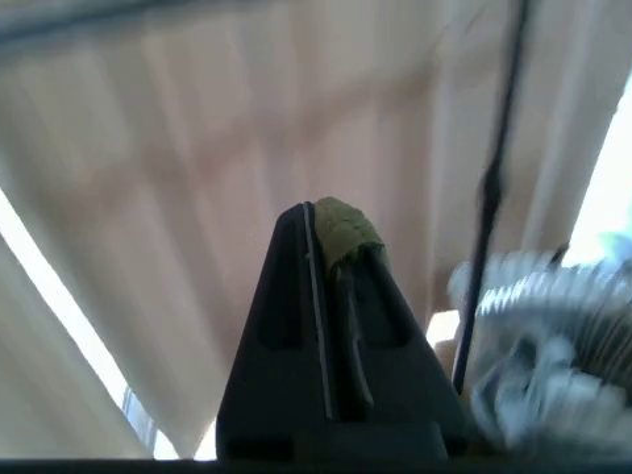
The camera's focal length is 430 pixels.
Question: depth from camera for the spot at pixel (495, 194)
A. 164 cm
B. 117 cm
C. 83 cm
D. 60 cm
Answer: D. 60 cm

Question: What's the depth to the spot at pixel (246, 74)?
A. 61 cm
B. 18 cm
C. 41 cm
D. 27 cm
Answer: A. 61 cm

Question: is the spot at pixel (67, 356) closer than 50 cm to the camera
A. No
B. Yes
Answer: A. No

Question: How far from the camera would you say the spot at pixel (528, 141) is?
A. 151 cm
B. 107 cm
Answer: B. 107 cm

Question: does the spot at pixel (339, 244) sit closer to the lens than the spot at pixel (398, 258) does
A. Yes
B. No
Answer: A. Yes

